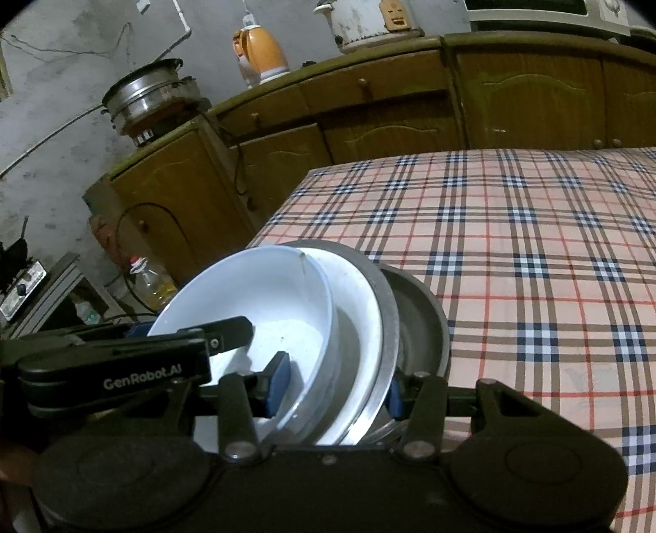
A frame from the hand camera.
camera distance the white bowl @ <262, 303> minus the metal basin @ <385, 311> (centimeters): 5
the tablecloth @ <512, 245> depth from viewpoint (centimeters): 31
camera range to the spot at <370, 367> (centimeters): 11
the spot at <318, 140> z-depth (centimeters): 80
the spot at <275, 281> depth value (centimeters): 17
distant one of the spot at <576, 394>, the spot at <140, 196>: spot at <140, 196>
